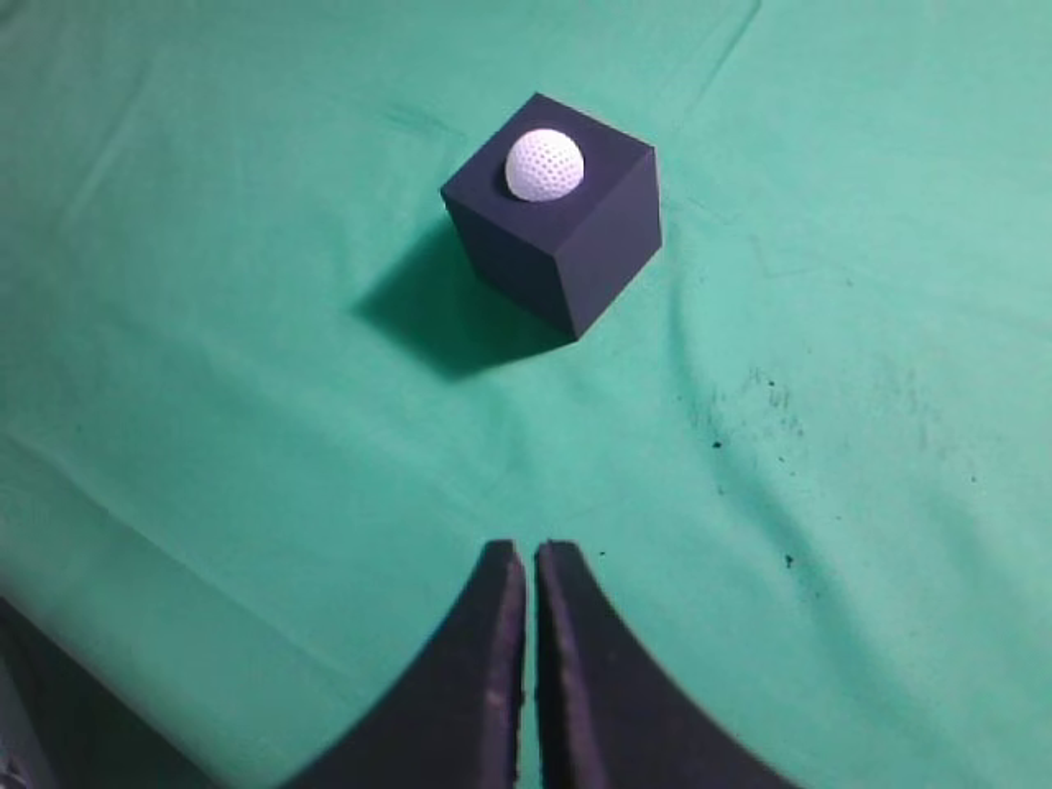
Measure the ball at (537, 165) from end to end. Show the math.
True size: about 3.9 cm
Edges: (505, 165), (584, 165)
Size in the image = 584 - 505 = 79 px
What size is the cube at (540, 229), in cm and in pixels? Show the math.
True size: about 10.9 cm
Edges: (493, 283), (623, 134)
Size in the image = sqrt((623 - 493)^2 + (283 - 134)^2) = 198 px
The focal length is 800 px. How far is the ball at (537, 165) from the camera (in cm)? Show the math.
Distance = focal length * true size / size in the image = 800 * 3.9 / 79 = 39.5 cm
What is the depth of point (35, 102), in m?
0.683
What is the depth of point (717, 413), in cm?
42.1
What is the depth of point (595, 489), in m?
0.412
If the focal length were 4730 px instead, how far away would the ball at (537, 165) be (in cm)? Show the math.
Distance = focal length * true size / size in the image = 4730 * 3.9 / 79 = 233.5 cm
